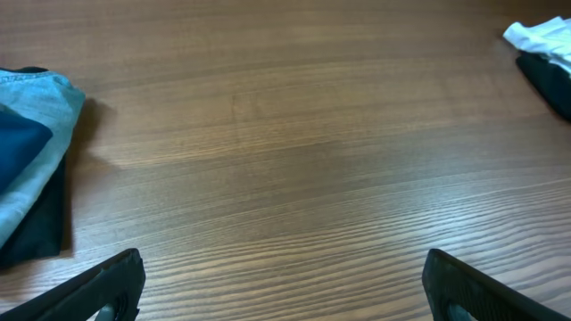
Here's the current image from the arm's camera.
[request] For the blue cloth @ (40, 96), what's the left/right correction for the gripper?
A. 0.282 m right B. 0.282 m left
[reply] B. 0.282 m left
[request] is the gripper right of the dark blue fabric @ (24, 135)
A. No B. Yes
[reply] B. Yes
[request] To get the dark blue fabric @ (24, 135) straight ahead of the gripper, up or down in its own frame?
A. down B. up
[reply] A. down
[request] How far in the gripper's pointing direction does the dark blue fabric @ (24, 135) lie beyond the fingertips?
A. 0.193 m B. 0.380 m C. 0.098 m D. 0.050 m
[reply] A. 0.193 m
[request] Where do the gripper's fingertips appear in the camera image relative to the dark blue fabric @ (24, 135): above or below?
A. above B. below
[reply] B. below
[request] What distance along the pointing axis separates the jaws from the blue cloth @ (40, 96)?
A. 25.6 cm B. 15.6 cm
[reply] A. 25.6 cm
